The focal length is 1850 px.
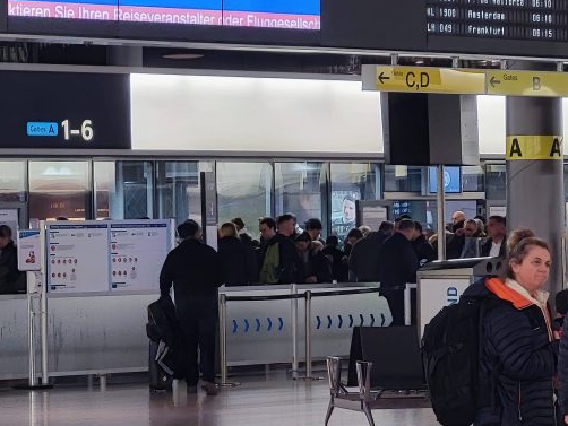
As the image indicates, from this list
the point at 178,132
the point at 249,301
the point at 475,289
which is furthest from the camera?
the point at 178,132

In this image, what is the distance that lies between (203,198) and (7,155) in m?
4.88

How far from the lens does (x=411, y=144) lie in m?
14.6

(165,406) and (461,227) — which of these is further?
(461,227)

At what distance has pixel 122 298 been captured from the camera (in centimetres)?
2195

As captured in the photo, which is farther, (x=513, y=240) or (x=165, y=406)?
(x=165, y=406)

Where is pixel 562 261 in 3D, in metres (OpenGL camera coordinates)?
(2.41, -0.42, -16.04)

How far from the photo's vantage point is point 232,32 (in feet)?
39.0

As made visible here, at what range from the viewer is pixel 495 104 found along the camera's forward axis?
3023cm

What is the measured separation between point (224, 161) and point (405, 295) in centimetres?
673

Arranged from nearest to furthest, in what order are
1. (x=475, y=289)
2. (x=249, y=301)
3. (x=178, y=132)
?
(x=475, y=289)
(x=249, y=301)
(x=178, y=132)

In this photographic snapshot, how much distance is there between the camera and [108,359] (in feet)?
72.0

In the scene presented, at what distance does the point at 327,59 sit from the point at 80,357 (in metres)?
9.00

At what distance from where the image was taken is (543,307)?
329 inches

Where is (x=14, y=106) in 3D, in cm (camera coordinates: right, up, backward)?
(-377, 149, -2592)

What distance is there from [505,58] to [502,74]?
121cm

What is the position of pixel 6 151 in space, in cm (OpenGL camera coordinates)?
(-389, 86, -2596)

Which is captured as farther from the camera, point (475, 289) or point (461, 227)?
point (461, 227)

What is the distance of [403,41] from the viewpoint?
12621 mm

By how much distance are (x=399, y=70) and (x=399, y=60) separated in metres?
1.70

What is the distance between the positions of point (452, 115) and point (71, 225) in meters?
7.70

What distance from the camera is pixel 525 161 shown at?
622 inches

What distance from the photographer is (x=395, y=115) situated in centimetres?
1454
